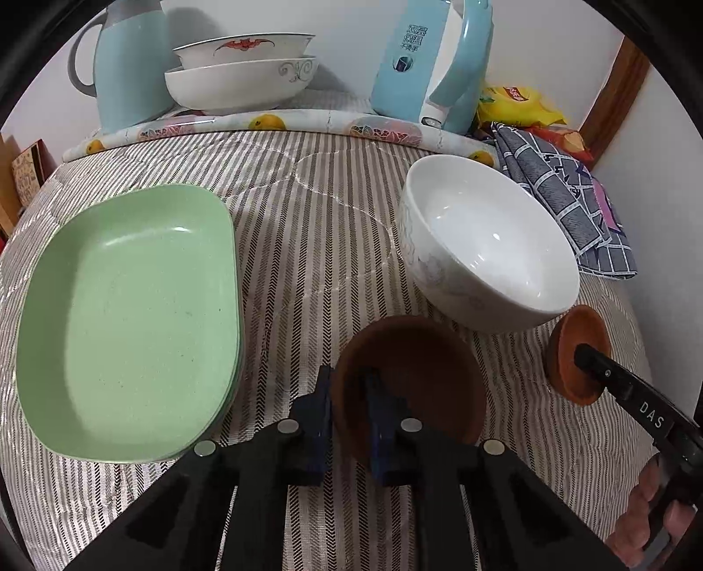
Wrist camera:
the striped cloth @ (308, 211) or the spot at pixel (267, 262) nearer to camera the spot at pixel (267, 262)
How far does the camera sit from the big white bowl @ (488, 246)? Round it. 17cm
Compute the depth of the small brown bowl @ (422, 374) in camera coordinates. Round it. 13cm
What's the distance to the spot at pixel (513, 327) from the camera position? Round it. 11cm
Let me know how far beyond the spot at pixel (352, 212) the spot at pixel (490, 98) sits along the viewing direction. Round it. 8cm
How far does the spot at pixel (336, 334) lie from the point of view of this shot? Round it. 14cm
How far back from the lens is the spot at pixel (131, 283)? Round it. 12cm
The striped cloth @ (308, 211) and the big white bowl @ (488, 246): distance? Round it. 13cm
